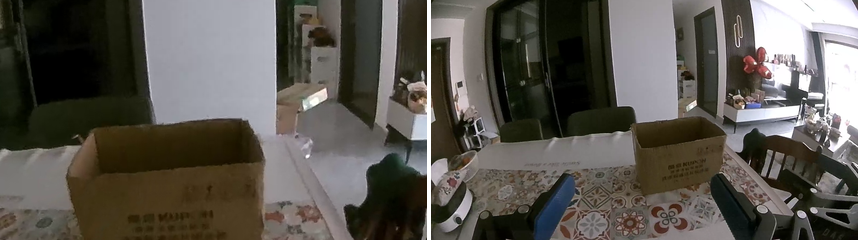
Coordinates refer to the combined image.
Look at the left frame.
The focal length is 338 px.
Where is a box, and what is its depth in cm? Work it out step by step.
Pixel: (168, 193)
Edge pixels: (71, 203), (264, 189)
Apparent size = sqrt((264 - 71)^2 + (203 - 189)^2) = 194 px
True size ≈ 22.8 cm
Distance = focal length * true size / apparent size = 338 * 22.8 / 194 = 39.7 cm
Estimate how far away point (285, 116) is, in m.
2.05
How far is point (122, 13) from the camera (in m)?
1.50
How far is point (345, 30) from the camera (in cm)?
325.7
